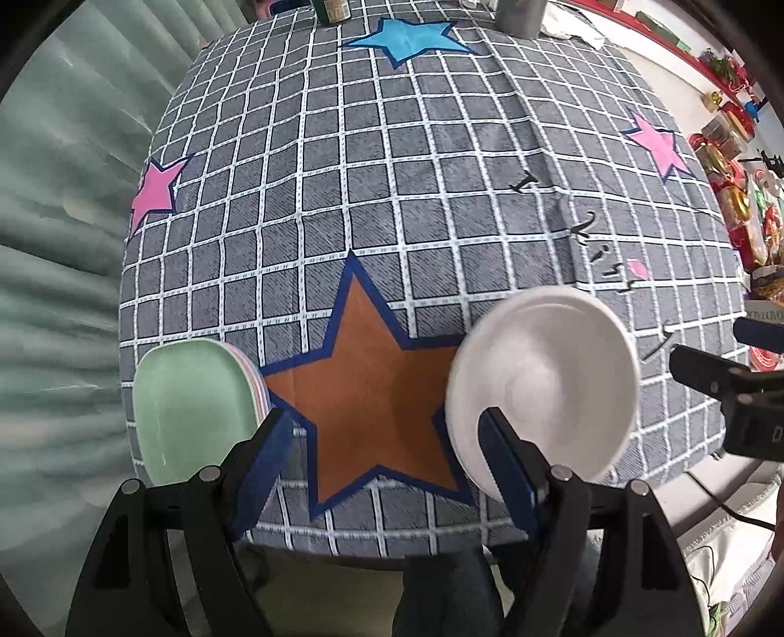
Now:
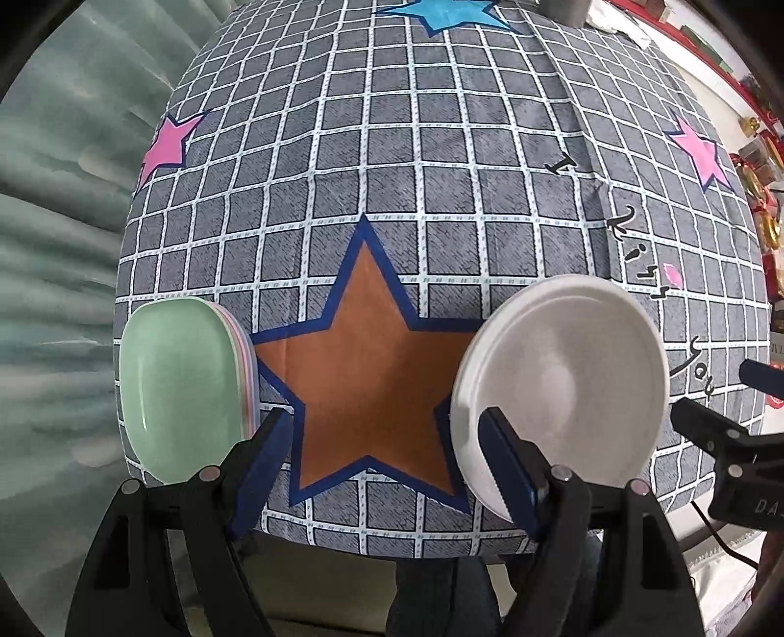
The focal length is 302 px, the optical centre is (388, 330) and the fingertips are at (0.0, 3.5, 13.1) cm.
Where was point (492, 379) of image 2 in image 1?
[480, 385]
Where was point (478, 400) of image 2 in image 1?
[469, 405]
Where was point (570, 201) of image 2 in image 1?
[534, 216]
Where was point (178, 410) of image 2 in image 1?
[197, 443]
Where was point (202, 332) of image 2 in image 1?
[214, 369]
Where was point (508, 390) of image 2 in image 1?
[496, 393]
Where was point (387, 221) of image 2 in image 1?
[372, 255]
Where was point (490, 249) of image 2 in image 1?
[466, 270]
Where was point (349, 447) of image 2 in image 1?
[360, 459]
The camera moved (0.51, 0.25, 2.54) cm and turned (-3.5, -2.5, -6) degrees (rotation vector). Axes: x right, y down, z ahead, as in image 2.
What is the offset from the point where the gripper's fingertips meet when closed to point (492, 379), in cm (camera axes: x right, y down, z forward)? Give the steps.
In image 1: (480, 385)
Lens distortion: small
Corrected for the turn = (480, 385) rotated by (3.5, 2.5, 6) degrees = (488, 377)
Shift in x = 488 - 492 = -4 px, too small to triangulate
Depth ≈ 15.2 cm
Right of the camera ≈ 5.5 cm
Down from the camera ≈ 2.6 cm
Offset = (right, down, depth) - fingertips = (5.5, 2.6, 15.2) - (0.0, 3.5, 13.1) = (5.5, -0.9, 2.1) cm
Between the fingers? no
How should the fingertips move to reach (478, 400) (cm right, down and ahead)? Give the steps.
In image 1: (469, 405)
Lens distortion: small
Corrected for the turn = (469, 405) rotated by (3.5, 2.5, 6) degrees = (475, 395)
Shift in y = 395 - 400 = -5 px, too small to triangulate
Depth ≈ 14.4 cm
Right of the camera ≈ 4.5 cm
Down from the camera ≈ 3.5 cm
Offset = (right, down, depth) - fingertips = (4.5, 3.5, 14.4) - (0.0, 3.5, 13.1) = (4.5, 0.0, 1.3) cm
Between the fingers? maybe
